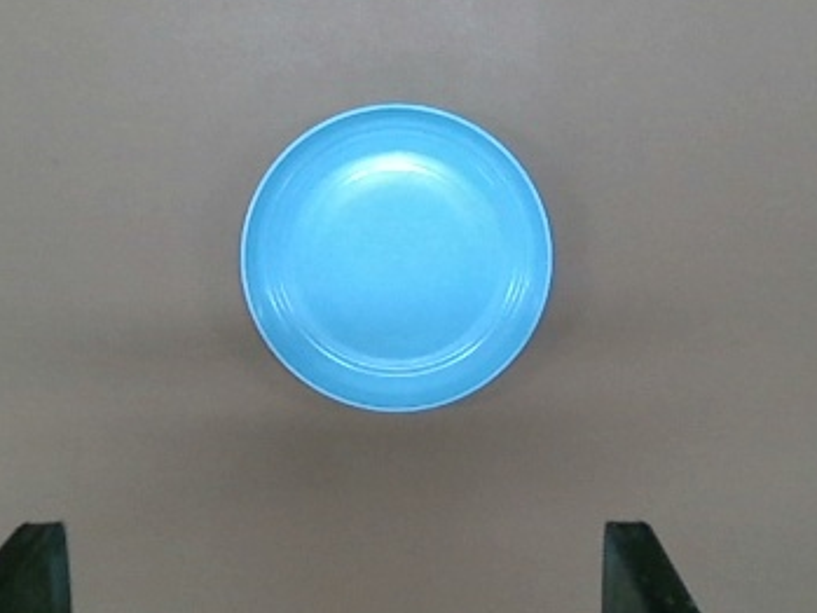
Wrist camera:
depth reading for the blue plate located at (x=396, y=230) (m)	0.60
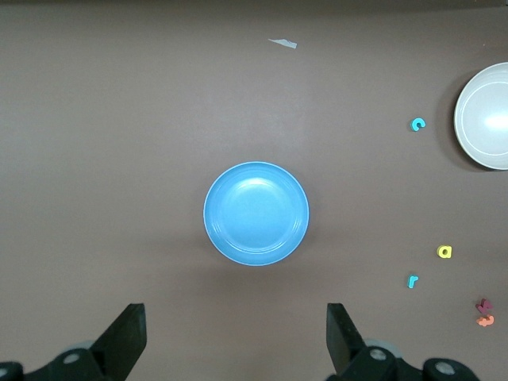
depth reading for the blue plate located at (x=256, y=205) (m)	0.60
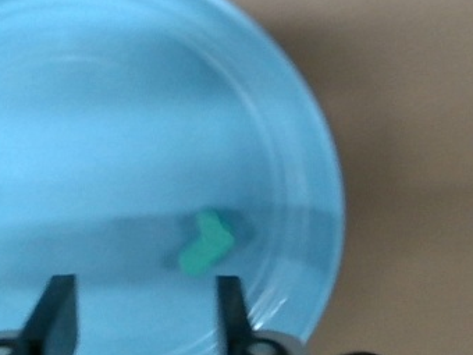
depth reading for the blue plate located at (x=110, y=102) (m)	0.20
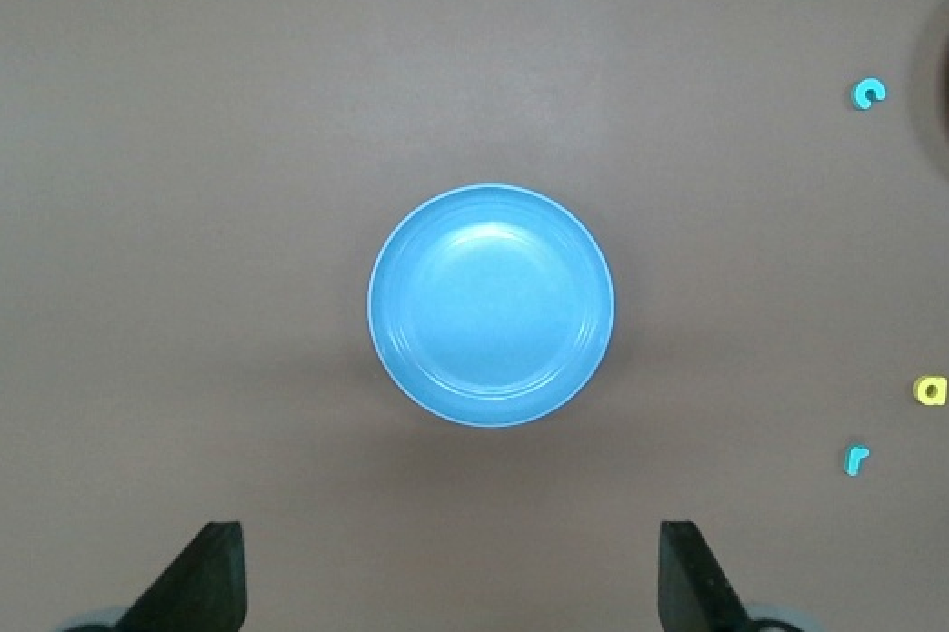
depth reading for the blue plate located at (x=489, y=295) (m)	0.58
